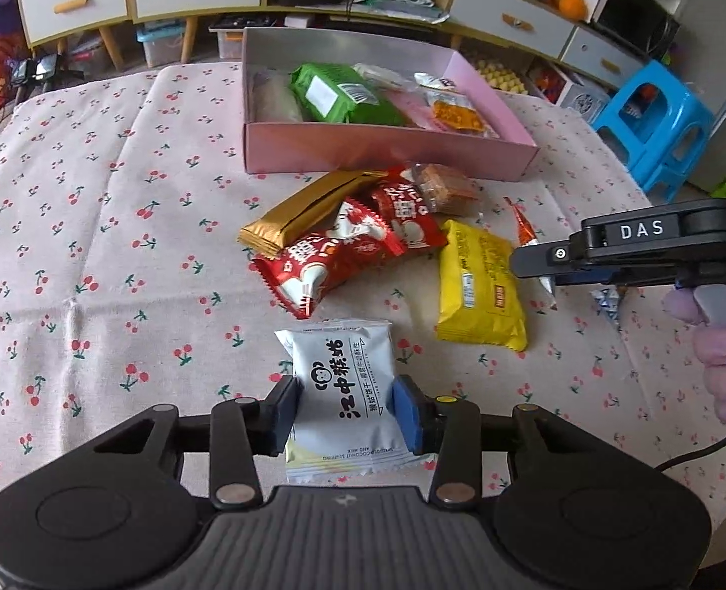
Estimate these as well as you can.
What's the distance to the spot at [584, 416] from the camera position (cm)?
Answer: I'd say 21.4 centimetres.
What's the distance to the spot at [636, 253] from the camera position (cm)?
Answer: I'd say 12.3 centimetres.
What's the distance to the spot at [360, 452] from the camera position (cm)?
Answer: I'd say 13.5 centimetres.
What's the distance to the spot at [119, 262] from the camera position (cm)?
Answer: I'd say 19.9 centimetres.
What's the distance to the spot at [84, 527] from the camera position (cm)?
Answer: I'd say 3.9 centimetres.
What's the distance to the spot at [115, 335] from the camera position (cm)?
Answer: I'd say 17.6 centimetres.
